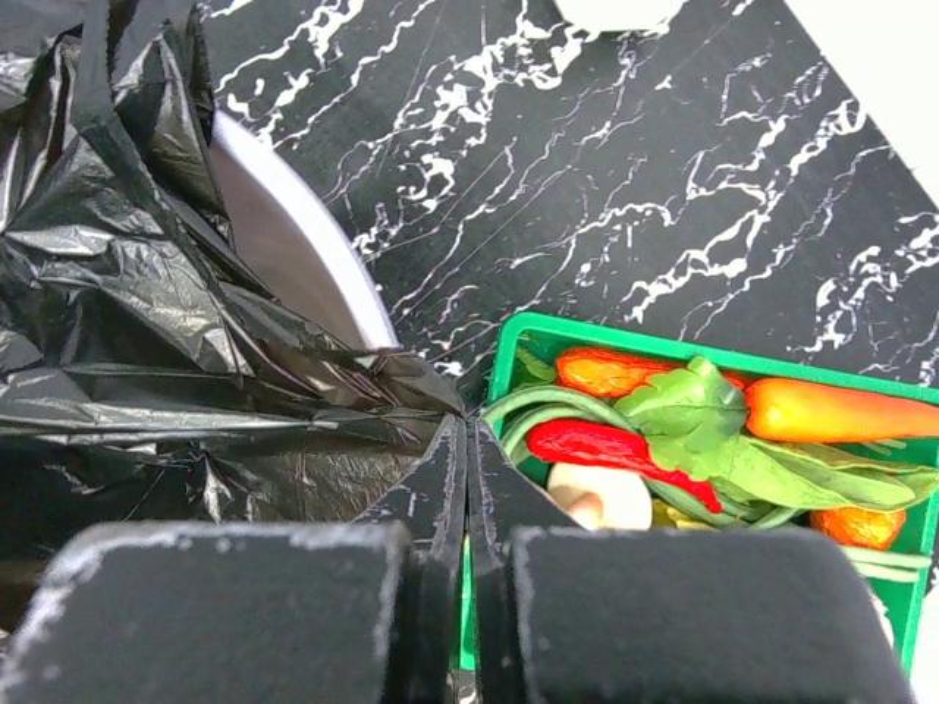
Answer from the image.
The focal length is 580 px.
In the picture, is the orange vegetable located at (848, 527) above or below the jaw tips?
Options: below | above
below
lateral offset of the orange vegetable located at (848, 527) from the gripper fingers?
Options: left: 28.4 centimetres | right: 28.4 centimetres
right: 28.4 centimetres
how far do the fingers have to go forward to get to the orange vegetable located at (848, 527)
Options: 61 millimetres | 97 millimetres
97 millimetres
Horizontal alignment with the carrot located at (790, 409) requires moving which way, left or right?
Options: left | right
right
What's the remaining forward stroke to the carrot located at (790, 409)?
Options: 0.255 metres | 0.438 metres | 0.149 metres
0.149 metres
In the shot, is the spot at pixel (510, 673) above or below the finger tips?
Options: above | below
below
